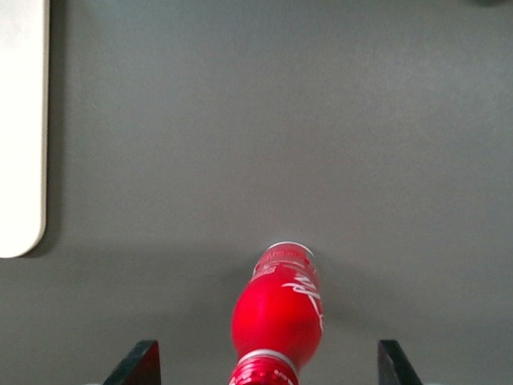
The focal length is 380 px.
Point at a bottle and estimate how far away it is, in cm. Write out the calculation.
Pixel: (278, 315)
Opposite edges: (232, 338), (317, 345)
Apparent size = √((317 - 232)² + (345 - 338)²) = 85 px
Actual size ≈ 4.0 cm
Distance = focal length · actual size / apparent size = 380 · 4.0 / 85 = 17.9 cm
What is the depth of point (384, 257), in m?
0.312
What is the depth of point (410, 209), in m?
0.307
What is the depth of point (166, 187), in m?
0.310
